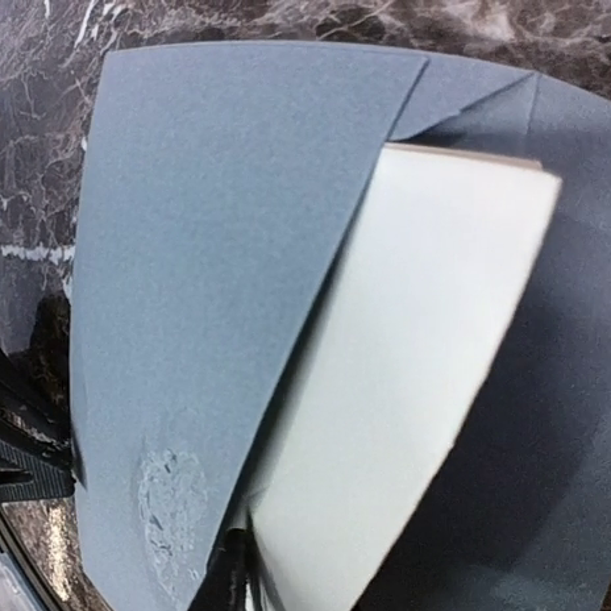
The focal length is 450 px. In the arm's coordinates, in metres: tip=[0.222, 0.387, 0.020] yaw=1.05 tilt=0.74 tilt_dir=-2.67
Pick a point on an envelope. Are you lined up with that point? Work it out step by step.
Envelope: at (233, 150)
Spot straight below the gripper: (292, 532)
Gap right in the picture ≈ -0.009 m
Gap up in the picture ≈ 0.087 m
Picture right, in the arm's axes = (cos(yaw), sin(yaw)) = (cos(1.05), sin(1.05)) = (0.498, 0.867)
Picture up, in the arm's axes = (-sin(yaw), cos(yaw)) = (-0.867, 0.498)
Move = gap right × picture right + gap up × picture up = -0.009 × (0.498, 0.867) + 0.087 × (-0.867, 0.498) = (-0.080, 0.036) m
New position = tip + move = (0.222, 0.387) + (-0.080, 0.036) = (0.142, 0.423) m
Distance to move = √((-0.080)² + 0.036²) = 0.088 m
Lined up (within 0.02 m)? 0.088 ≥ 0.02, so no
